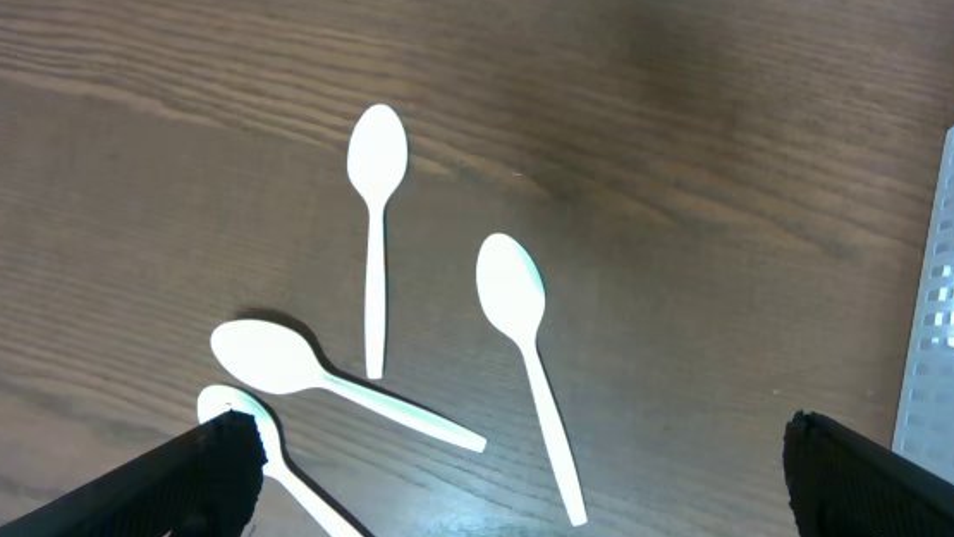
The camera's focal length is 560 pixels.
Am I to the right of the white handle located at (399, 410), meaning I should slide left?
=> yes
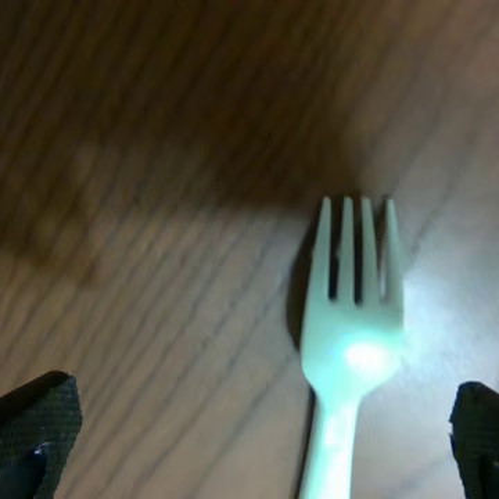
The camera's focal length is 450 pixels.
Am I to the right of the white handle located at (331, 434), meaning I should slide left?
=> no
